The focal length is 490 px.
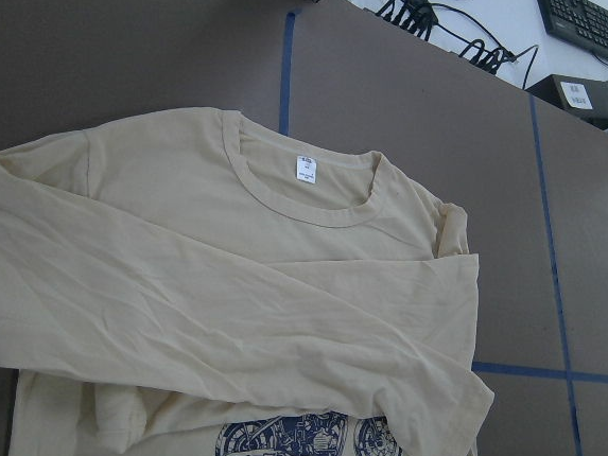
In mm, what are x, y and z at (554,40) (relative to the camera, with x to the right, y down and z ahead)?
(533, -399, 1047)

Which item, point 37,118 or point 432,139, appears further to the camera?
point 432,139

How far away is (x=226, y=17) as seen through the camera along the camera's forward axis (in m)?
0.474

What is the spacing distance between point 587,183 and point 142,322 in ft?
2.241

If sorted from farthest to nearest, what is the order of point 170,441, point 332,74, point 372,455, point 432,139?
point 432,139
point 332,74
point 372,455
point 170,441

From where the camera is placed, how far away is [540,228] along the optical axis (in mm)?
643

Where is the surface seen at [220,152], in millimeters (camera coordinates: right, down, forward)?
(-72, -65, 425)

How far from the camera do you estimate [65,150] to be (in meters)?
0.358

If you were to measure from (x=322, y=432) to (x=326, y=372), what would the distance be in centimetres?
4.8

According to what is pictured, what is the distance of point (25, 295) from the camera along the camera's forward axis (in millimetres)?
320

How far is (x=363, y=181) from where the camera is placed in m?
0.504

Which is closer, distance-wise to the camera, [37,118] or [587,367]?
[37,118]

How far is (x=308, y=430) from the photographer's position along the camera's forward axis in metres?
0.396

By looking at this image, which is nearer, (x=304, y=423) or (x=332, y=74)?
(x=304, y=423)

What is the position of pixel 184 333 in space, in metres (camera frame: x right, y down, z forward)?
(-0.088, 0.078, 0.363)

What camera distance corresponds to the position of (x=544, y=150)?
0.703 meters

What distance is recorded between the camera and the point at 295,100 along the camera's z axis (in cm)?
48.9

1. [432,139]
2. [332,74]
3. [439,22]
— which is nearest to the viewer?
[332,74]

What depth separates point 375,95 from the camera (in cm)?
55.1

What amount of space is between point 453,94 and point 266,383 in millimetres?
439

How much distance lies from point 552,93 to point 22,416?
0.905m

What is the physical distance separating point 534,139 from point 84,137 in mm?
593

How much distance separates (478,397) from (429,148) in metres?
0.276
